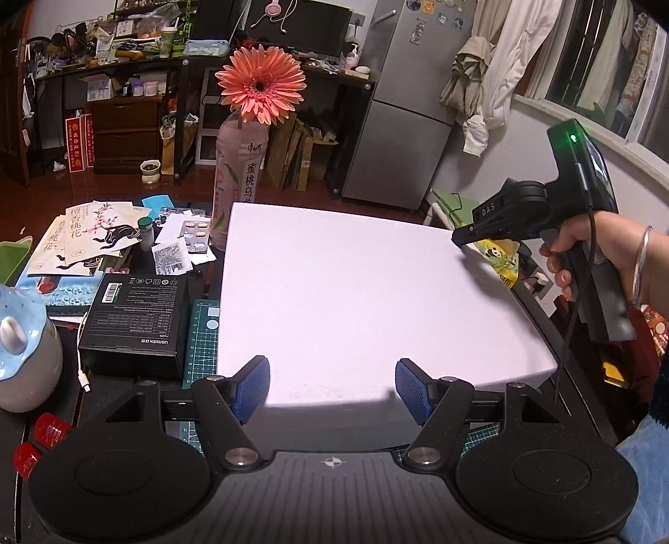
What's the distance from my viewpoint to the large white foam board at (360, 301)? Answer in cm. about 22.8 centimeters
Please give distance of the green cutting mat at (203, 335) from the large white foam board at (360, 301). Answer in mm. about 178 millimeters
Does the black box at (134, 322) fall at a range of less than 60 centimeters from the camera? yes
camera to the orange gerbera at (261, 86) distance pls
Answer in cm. about 28.0 centimeters
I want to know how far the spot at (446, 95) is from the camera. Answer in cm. about 129.7 centimeters
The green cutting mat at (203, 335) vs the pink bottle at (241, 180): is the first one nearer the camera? yes
